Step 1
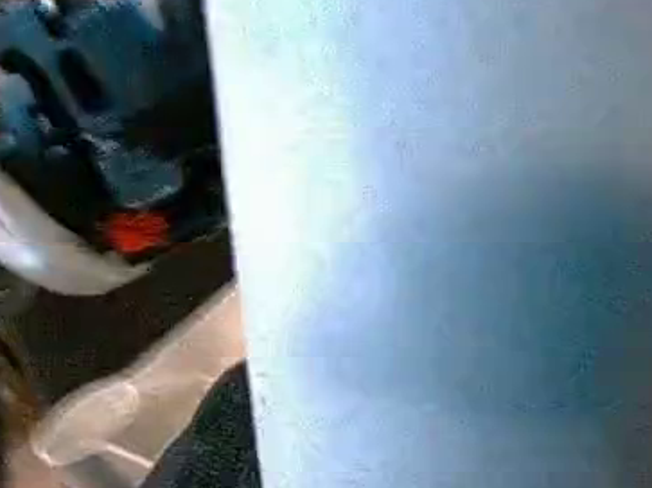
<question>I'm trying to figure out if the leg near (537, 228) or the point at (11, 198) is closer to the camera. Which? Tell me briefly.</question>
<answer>The leg near (537, 228) is closest.</answer>
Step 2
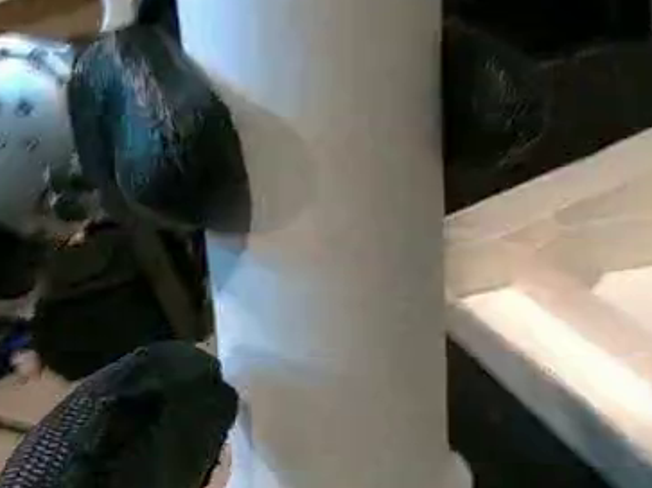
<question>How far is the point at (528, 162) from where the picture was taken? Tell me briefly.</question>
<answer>61.2 cm from the camera.</answer>
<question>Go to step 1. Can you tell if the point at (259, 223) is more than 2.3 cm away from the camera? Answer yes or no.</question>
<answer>Yes</answer>
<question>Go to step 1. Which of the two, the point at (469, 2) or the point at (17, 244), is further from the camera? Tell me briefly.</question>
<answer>Probably the point at (17, 244).</answer>
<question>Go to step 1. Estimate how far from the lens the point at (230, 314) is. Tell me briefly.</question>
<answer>Close to 41.1 cm.</answer>
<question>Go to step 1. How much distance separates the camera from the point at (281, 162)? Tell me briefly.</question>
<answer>Close to 4.9 cm.</answer>
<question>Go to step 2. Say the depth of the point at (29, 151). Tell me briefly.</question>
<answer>It's roughly 28.1 cm from the lens.</answer>
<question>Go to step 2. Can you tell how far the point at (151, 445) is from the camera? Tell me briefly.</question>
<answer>Approximately 7.7 cm.</answer>
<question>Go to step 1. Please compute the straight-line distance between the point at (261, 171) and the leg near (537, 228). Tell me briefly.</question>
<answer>About 1.9 cm, straight-line.</answer>
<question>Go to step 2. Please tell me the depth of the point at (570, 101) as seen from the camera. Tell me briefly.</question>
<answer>73.1 cm.</answer>
